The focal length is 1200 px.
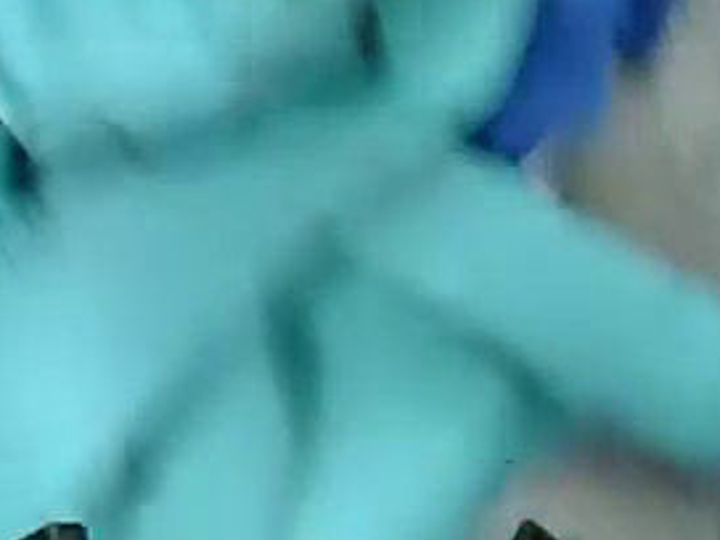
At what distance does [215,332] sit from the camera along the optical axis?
222mm

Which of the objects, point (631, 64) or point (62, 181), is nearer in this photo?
point (62, 181)

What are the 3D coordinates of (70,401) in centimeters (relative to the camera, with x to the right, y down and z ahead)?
(-5.3, 2.4, 21.6)

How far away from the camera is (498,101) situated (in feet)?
0.793

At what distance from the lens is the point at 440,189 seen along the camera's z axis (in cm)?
23.5

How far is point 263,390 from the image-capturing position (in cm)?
23.0

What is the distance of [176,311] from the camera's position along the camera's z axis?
21.8 centimetres

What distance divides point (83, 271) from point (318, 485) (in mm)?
63

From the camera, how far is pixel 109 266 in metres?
0.217

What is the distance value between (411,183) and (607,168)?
0.143 ft

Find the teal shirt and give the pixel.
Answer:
(194, 141)

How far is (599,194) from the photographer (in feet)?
0.831

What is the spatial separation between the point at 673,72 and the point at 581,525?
0.091 meters

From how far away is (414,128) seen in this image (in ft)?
0.752

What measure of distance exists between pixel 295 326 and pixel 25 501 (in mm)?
62

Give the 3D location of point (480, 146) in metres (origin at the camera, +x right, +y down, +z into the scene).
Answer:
(0.023, -0.024, 0.245)
